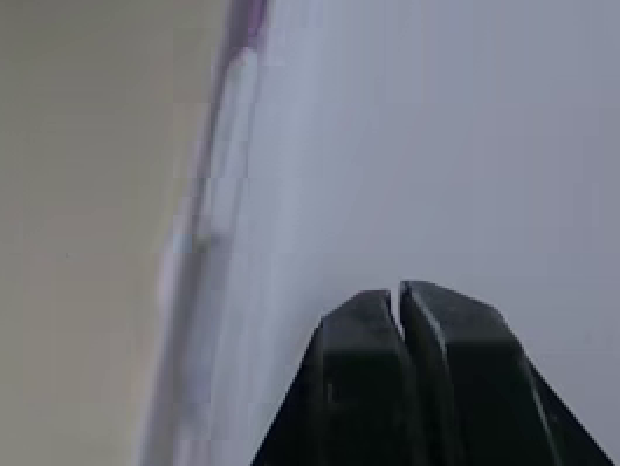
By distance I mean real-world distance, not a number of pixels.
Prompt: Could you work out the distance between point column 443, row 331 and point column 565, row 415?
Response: 1.2 cm

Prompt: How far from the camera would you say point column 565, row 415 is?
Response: 7.1 cm

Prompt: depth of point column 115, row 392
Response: 16.2 cm

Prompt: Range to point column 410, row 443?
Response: 6.7 cm

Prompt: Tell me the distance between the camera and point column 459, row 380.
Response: 7.1 cm

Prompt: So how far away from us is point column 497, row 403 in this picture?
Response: 7.0 cm

